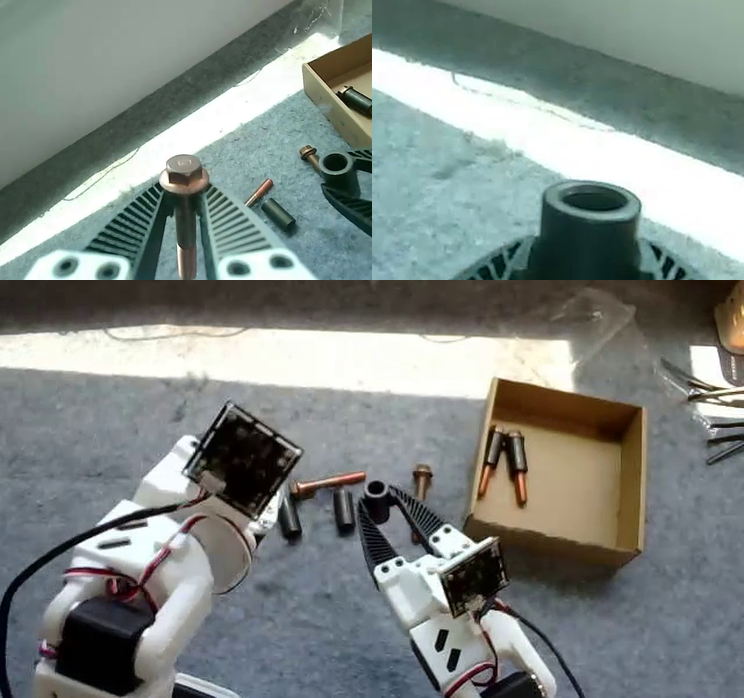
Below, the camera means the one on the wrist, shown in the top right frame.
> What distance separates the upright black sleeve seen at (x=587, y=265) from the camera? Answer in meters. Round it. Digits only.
0.11
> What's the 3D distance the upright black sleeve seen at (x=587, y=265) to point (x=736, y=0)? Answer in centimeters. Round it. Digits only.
41
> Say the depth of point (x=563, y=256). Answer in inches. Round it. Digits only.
4
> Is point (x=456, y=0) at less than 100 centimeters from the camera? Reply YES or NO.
YES
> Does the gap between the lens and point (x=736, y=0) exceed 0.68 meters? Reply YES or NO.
NO
